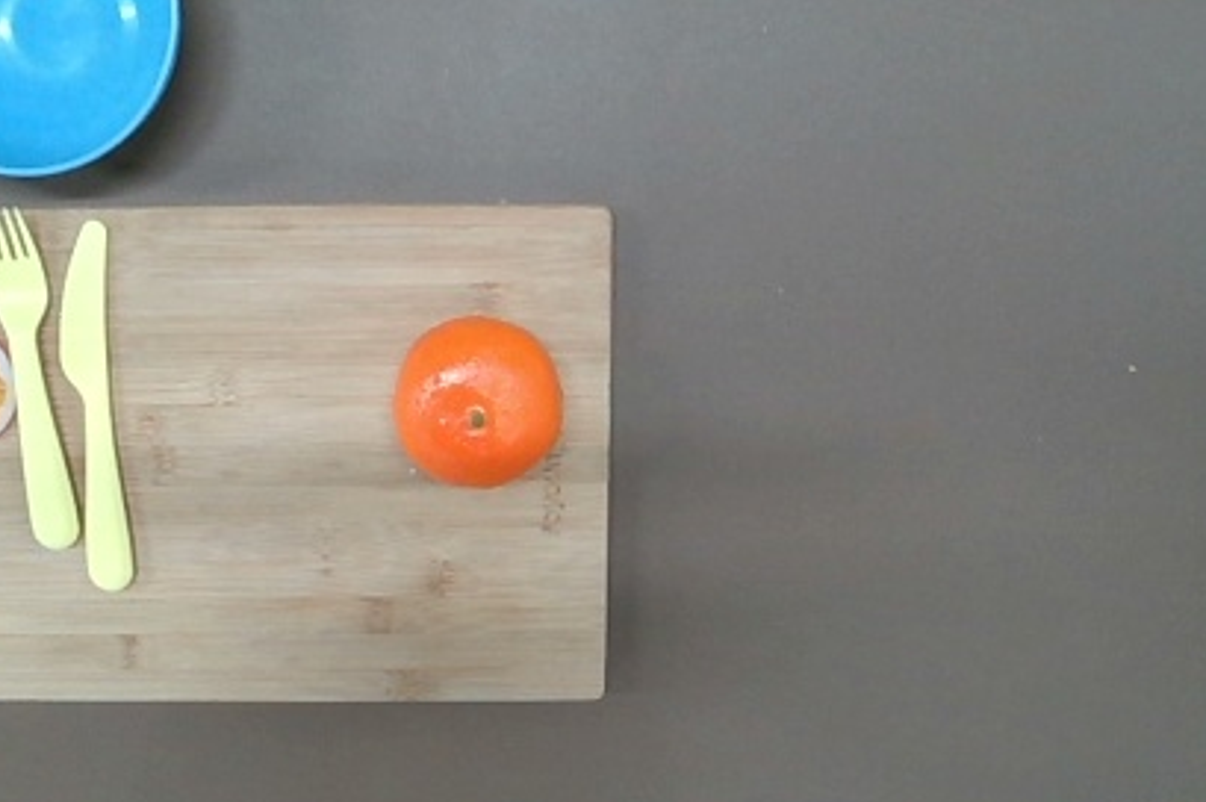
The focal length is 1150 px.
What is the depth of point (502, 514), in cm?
54.2
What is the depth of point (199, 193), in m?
0.53
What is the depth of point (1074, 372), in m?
0.54
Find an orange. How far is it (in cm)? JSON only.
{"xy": [482, 390], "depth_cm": 47.5}
